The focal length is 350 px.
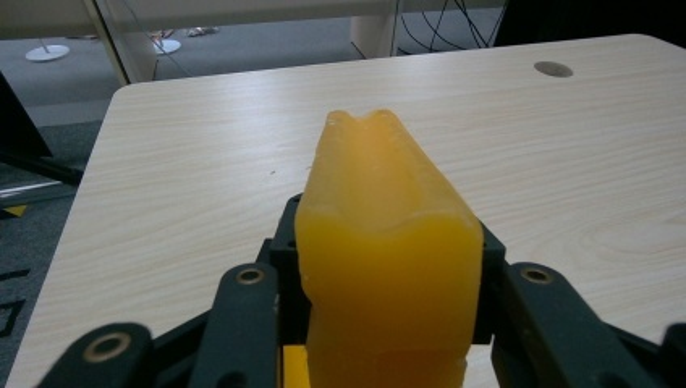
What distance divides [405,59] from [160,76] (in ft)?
6.041

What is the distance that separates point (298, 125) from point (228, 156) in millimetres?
78

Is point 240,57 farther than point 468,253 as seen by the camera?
Yes

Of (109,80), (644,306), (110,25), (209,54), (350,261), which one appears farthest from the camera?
(209,54)

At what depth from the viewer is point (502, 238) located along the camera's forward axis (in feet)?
0.844

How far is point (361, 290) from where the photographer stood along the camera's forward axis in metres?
0.066

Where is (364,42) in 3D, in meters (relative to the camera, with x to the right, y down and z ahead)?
(0.126, -0.885, 2.044)

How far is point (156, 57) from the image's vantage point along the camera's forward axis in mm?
2048

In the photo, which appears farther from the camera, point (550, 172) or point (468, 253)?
point (550, 172)

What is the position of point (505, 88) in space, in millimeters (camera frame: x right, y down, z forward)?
(200, -131, 430)

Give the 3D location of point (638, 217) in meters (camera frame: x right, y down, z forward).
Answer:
(0.236, 0.019, 0.279)

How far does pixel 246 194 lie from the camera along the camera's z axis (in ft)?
0.917

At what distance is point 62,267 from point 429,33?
7.261ft

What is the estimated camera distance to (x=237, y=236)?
24.9 centimetres

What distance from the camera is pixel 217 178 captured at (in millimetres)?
292

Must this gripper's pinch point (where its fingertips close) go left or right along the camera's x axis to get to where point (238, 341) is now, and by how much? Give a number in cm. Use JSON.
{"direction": "left", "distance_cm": 2.6}

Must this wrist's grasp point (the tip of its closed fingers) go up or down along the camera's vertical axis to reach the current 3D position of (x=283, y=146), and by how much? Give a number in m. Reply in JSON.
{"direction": "up", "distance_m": 0.052}

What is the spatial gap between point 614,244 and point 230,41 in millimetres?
2465

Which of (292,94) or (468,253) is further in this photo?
(292,94)

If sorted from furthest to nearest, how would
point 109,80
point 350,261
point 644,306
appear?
1. point 109,80
2. point 644,306
3. point 350,261

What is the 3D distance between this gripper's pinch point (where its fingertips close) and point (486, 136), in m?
0.282

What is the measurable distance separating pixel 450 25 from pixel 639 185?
2.160m

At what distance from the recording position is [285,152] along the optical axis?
0.320 meters

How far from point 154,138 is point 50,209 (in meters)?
1.018

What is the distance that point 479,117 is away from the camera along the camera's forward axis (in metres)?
0.378

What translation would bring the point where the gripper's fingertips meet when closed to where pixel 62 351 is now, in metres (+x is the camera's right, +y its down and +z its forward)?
(-0.161, 0.078, 0.075)

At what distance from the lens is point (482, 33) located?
6.000ft
